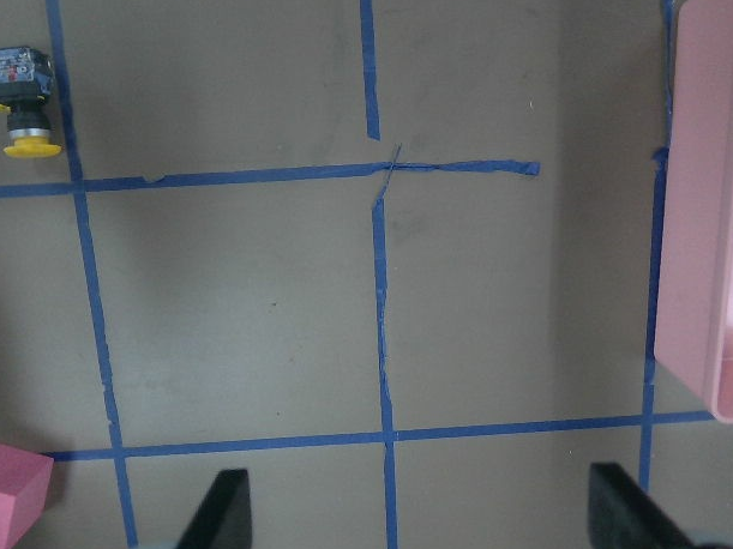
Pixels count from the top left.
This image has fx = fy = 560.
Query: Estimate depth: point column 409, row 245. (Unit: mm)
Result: 468 millimetres
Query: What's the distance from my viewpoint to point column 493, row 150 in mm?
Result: 454 millimetres
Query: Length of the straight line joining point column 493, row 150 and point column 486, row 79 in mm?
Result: 56 millimetres
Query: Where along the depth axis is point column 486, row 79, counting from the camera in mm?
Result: 443 millimetres
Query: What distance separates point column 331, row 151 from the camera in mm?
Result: 452 millimetres
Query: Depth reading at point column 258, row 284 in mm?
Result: 472 millimetres
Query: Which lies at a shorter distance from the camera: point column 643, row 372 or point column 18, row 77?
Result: point column 18, row 77
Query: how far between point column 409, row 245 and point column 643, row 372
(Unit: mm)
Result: 239 millimetres
